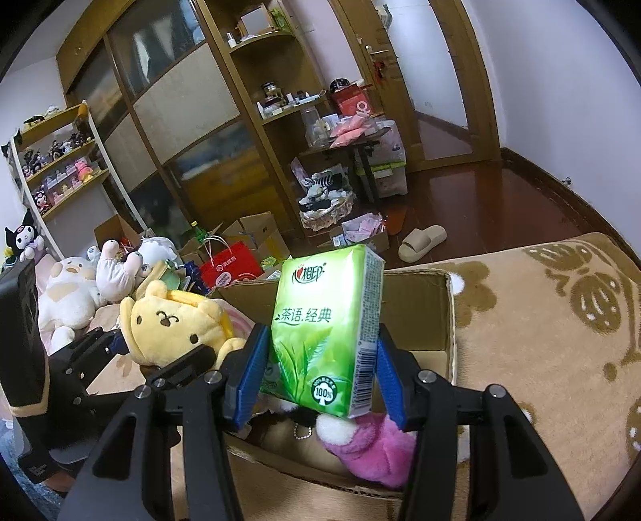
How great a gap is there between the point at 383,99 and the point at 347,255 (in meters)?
1.696

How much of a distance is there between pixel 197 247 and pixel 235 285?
107.3 centimetres

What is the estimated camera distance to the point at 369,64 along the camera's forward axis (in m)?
1.173

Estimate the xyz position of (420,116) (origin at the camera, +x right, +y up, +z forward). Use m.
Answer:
(0.721, 1.068, 1.421)

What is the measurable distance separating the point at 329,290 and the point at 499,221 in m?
1.264

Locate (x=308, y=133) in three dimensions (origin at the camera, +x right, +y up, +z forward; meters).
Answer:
(-0.055, 0.639, 1.072)

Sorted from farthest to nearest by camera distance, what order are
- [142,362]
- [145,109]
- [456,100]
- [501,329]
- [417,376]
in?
[456,100], [145,109], [501,329], [142,362], [417,376]

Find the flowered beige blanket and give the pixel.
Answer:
(541,341)

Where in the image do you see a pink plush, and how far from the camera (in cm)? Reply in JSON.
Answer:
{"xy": [373, 445], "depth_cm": 9.0}

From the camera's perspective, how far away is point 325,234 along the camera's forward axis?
119.2 centimetres

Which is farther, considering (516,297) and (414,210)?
(414,210)

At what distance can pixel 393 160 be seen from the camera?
4.083 ft

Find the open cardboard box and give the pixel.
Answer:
[445,317]

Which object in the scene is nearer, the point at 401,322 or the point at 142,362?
the point at 142,362

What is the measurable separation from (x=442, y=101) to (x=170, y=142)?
1796 mm

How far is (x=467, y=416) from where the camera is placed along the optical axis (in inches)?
2.39

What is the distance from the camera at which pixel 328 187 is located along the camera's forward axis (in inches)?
47.69

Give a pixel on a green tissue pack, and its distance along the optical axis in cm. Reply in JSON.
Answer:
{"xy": [327, 333], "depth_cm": 9.7}

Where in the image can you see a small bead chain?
(303, 433)

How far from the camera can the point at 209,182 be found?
52.84 inches

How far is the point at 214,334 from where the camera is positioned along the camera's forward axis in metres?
0.157

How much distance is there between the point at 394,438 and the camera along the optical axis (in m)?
0.092
